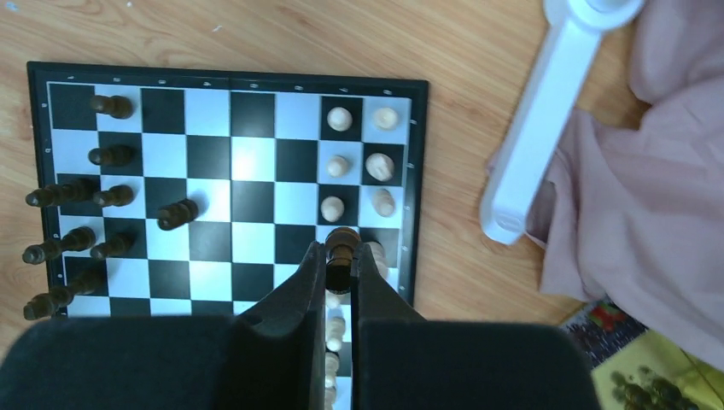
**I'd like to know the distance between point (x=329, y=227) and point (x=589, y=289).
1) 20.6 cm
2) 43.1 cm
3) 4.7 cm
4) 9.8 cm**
1

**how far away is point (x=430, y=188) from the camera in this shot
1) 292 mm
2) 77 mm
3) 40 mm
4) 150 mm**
1

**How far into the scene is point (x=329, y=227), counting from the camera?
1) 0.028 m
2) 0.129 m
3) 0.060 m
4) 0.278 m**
4

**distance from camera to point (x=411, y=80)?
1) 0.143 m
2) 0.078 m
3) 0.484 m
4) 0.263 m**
4

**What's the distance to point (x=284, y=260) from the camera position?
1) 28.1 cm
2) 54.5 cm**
1

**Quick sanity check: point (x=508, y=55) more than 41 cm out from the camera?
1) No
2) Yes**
1

